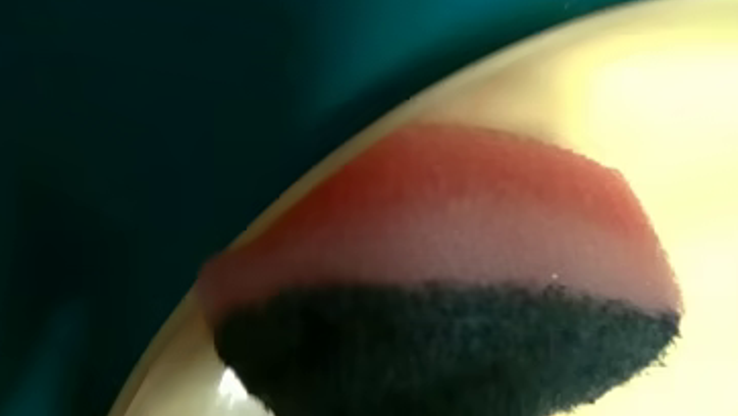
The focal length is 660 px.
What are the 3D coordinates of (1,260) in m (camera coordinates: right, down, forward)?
(-0.047, 0.007, 0.088)

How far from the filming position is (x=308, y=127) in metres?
0.091

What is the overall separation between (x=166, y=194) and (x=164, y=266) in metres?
0.010

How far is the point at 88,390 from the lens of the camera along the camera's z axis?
0.097 meters

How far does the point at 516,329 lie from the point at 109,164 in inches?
2.18

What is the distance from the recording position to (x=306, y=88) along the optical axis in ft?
0.292

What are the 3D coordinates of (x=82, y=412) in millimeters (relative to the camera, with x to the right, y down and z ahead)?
(-41, 30, 98)

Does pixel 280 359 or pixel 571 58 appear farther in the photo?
pixel 571 58

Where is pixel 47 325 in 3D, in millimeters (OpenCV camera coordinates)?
(-43, 16, 93)

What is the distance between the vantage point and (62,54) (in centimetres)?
8.2

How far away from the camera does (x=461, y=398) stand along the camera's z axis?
6.9 centimetres

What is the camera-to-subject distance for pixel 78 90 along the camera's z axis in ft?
0.274

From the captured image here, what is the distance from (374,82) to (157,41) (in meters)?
0.028

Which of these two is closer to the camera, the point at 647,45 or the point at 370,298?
the point at 370,298

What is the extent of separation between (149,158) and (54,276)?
21mm

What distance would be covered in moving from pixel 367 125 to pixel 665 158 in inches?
2.02

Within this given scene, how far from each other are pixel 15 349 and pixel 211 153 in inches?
1.49

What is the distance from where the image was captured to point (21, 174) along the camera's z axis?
3.37 inches

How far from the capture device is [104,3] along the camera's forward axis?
80 mm

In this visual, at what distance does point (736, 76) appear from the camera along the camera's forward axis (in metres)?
0.101
